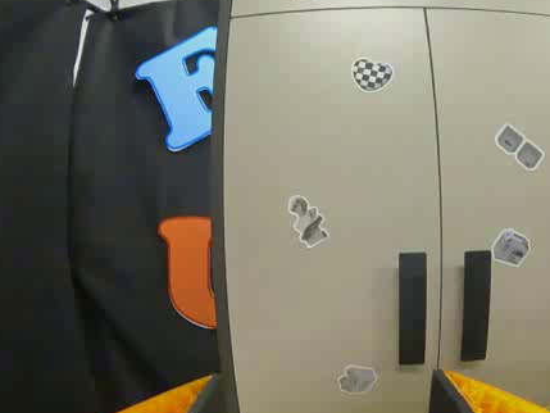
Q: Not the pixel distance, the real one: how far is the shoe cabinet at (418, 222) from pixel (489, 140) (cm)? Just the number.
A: 13.6
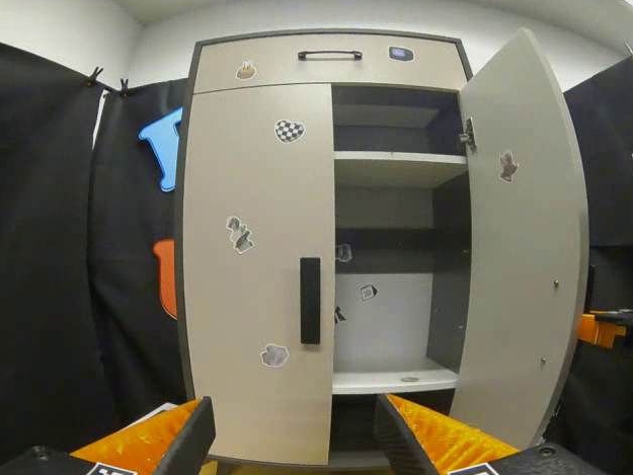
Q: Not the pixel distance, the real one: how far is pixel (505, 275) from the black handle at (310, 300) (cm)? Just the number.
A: 27.7
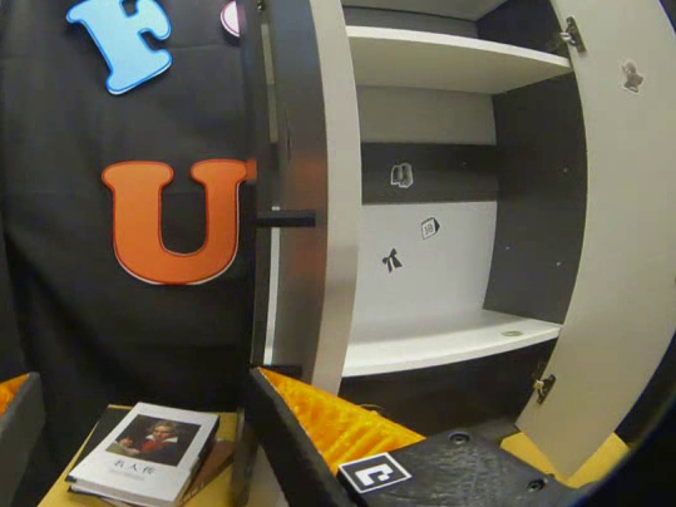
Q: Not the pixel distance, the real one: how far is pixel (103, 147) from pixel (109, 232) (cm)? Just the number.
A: 21.7
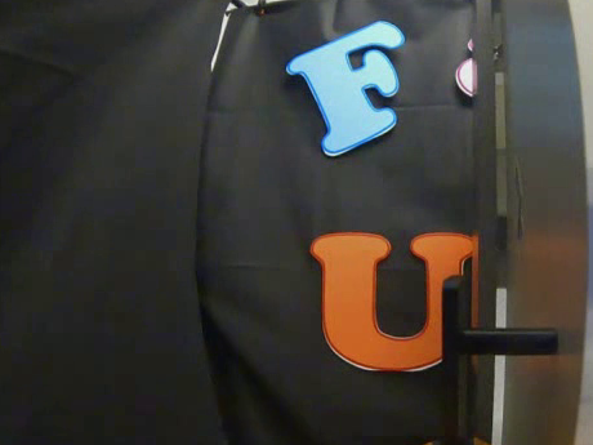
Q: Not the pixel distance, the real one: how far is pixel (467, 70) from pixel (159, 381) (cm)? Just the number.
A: 92.1
